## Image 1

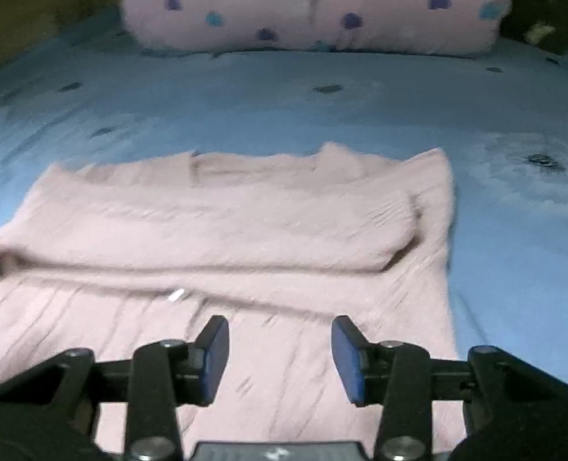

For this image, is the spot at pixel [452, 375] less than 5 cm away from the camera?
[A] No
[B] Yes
A
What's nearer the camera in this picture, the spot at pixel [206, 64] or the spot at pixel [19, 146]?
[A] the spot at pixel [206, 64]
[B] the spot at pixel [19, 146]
B
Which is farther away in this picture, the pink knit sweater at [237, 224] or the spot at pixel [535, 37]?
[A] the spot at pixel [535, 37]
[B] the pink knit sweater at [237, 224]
A
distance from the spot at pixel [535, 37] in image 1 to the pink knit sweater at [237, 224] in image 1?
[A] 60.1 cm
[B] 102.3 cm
B
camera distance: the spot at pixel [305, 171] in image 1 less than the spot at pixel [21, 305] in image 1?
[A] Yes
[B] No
B
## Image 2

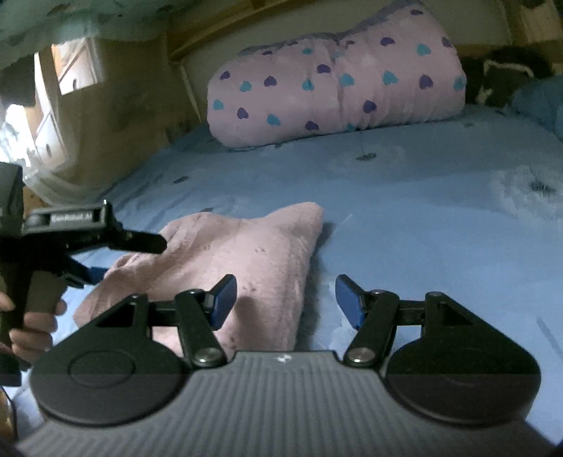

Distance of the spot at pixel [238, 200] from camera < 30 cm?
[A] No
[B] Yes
A
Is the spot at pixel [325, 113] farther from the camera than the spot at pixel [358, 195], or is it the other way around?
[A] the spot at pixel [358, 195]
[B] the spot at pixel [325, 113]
B
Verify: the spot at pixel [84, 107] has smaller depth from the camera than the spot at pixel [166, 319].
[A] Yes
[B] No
B
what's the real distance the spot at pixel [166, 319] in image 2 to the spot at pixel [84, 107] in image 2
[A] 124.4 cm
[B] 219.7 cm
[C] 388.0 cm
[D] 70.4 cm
A
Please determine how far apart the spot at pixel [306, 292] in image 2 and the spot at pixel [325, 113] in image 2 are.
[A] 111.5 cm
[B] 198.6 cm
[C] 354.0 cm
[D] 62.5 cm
D
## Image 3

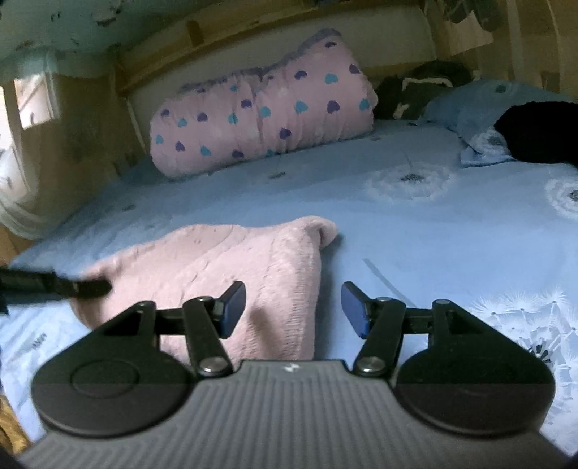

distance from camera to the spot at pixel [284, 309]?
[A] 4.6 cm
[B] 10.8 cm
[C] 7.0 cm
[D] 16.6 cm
D
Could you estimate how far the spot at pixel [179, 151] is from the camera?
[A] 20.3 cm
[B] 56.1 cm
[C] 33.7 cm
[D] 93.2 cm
D
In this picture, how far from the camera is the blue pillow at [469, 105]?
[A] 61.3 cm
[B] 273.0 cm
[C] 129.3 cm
A
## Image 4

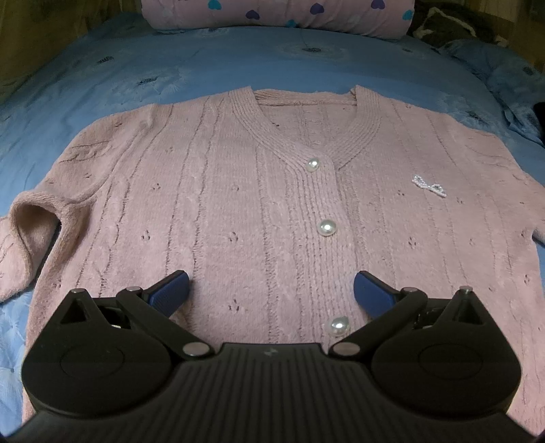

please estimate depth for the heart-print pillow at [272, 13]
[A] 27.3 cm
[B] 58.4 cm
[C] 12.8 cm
B
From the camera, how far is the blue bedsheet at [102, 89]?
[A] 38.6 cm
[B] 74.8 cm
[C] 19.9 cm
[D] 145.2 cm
A
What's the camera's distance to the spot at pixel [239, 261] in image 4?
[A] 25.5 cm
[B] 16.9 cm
B
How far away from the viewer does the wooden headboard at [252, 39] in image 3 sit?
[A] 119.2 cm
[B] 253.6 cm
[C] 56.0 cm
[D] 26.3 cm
A
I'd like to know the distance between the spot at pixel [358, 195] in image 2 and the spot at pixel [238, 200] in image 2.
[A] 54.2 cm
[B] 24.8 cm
B
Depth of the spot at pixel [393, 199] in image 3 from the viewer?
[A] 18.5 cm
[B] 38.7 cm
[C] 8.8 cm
B
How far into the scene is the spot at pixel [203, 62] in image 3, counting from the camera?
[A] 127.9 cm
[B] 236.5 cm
A
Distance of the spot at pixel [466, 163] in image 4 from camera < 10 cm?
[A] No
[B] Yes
A
